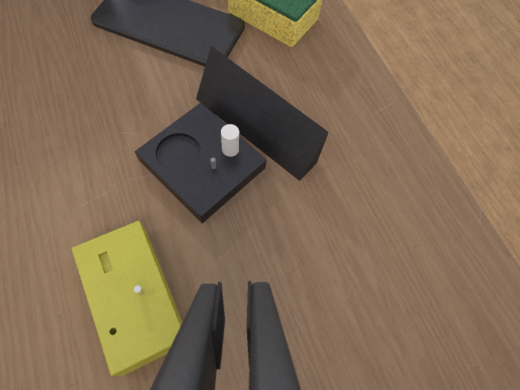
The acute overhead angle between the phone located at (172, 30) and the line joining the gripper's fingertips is 24 deg.
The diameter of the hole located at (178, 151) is 3.8 cm.
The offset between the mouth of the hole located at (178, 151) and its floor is 0.4 cm.
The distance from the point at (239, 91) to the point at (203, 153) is 6.4 cm.
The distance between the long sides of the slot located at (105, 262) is 0.6 cm.
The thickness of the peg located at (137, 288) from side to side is 0.5 cm.
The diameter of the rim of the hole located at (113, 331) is 0.5 cm.
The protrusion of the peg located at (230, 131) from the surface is 2.7 cm.
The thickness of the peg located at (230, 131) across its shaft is 1.5 cm.
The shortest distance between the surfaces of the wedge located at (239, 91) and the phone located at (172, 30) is 1.8 cm.
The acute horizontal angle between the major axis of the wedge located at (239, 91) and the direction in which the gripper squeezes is 43 deg.
